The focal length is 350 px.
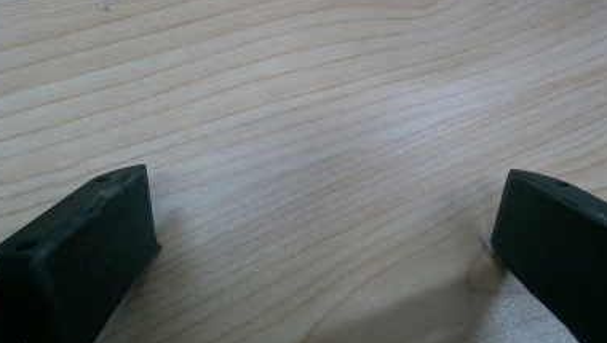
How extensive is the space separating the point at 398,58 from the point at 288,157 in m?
0.057

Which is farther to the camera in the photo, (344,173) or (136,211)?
(344,173)

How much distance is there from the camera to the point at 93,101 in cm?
11.4

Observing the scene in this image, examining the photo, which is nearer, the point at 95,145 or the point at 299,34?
the point at 95,145

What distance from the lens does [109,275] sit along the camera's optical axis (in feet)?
0.216

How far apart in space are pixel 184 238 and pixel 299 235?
0.107 feet

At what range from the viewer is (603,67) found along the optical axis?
0.129m

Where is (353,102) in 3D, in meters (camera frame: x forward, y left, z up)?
(0.118, -0.017, 0.023)

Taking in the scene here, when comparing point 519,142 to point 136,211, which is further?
point 519,142

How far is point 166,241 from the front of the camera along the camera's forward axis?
3.82 inches

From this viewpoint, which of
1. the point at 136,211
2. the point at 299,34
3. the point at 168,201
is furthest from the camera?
the point at 299,34

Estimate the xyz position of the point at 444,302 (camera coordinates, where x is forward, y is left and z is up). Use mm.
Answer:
(94, -38, -35)

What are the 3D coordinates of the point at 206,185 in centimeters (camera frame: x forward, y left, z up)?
(10.4, 2.9, -0.4)

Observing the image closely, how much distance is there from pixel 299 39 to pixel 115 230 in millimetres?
93

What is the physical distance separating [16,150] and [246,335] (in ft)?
0.303

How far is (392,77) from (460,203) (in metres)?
0.049

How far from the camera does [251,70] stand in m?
0.122

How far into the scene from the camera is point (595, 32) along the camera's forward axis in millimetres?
136

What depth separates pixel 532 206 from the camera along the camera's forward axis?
7.6cm

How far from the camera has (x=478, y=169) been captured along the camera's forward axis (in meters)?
0.110

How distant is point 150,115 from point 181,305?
6.1 centimetres

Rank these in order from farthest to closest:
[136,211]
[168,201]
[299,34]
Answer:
[299,34] → [168,201] → [136,211]

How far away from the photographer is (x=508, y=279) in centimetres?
9.7
